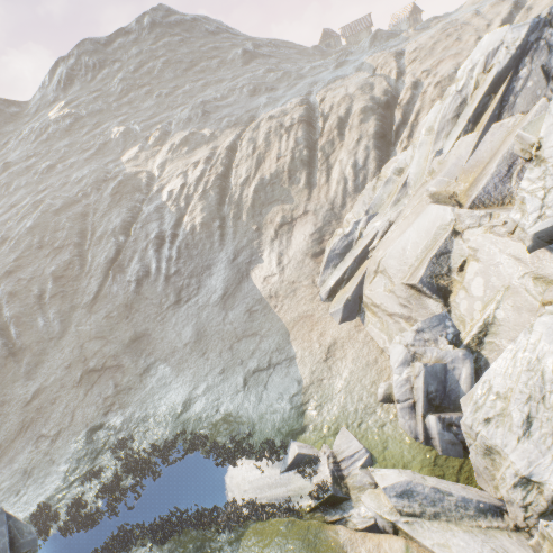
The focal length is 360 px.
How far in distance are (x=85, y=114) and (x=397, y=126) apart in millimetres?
68659

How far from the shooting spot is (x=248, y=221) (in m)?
31.9

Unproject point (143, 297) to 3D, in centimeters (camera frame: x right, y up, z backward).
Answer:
(-1137, -176, -2960)

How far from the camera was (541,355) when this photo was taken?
35.8ft

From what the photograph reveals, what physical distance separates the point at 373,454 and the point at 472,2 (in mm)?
60352

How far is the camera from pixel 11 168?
6168cm

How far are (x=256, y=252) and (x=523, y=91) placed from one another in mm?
18662

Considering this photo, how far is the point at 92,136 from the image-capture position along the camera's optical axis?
209 ft

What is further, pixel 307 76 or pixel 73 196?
pixel 307 76

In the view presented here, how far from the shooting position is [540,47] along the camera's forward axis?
54.0 feet

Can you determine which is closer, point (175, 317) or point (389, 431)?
point (389, 431)

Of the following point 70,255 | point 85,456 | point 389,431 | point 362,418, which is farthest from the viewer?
point 70,255

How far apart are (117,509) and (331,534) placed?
1047 centimetres

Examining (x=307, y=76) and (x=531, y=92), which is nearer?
(x=531, y=92)

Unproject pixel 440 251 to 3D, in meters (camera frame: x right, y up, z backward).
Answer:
(7.27, 1.13, -16.90)

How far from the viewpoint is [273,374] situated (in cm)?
1991

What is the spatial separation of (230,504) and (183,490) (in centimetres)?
292

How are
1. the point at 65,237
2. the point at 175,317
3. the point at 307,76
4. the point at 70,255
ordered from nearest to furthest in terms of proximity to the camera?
the point at 175,317 → the point at 70,255 → the point at 65,237 → the point at 307,76

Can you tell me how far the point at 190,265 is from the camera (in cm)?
3058

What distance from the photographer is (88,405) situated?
2244cm

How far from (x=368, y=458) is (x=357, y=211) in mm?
17025

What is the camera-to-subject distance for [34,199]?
48501 millimetres

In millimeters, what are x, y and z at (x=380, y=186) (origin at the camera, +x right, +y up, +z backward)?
(7235, 6407, -26284)
